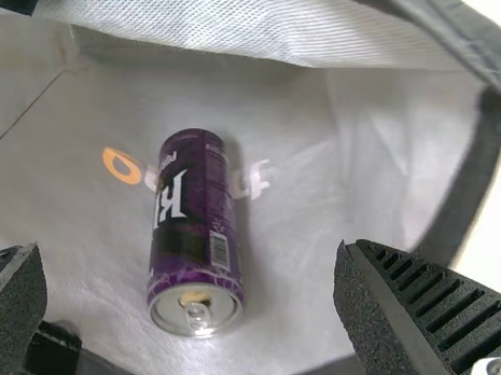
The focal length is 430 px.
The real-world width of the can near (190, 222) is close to 5.4 cm.
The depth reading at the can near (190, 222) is 27.1 cm.
